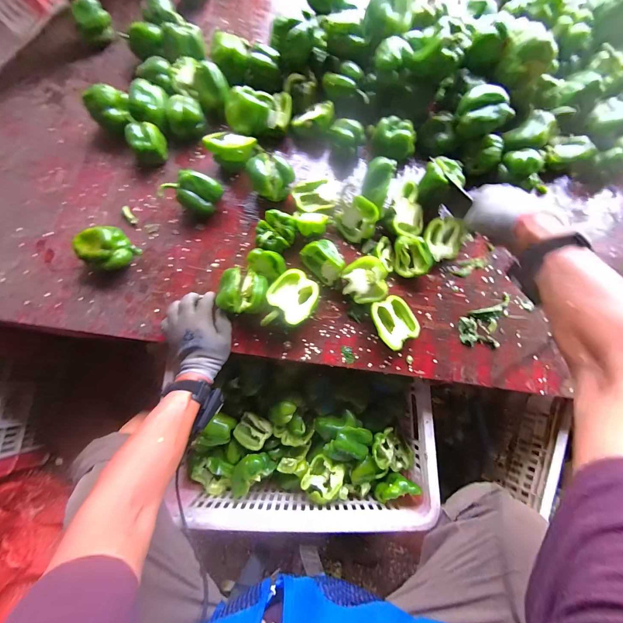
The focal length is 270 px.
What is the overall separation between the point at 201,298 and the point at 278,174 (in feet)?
0.867

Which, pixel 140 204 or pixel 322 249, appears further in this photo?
pixel 140 204

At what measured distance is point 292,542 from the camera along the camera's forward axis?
461mm

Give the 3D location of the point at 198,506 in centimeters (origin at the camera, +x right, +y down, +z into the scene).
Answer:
(-21.4, 36.8, 51.4)

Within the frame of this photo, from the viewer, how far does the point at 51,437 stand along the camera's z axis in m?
0.737

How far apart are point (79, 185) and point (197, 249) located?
29.1 cm

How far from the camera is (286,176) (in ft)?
1.656

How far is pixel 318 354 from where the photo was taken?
0.484 meters

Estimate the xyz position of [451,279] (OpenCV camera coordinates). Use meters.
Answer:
(0.266, -0.061, 0.513)

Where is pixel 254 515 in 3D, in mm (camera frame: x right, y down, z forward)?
(-104, 371, 493)

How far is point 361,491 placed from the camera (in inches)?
21.50

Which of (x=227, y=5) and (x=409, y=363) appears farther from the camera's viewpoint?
(x=227, y=5)

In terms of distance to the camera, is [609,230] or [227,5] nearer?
[609,230]

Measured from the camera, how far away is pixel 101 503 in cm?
26.7

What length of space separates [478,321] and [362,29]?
60.4 cm

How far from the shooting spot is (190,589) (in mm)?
374

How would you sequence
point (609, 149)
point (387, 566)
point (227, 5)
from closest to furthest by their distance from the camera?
point (387, 566) → point (609, 149) → point (227, 5)

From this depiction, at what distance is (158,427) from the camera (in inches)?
13.64

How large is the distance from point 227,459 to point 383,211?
605 mm

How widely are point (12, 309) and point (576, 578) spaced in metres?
0.805

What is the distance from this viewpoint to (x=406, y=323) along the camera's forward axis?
1.553 ft

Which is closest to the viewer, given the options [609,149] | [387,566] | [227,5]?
[387,566]

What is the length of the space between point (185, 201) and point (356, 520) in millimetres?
672
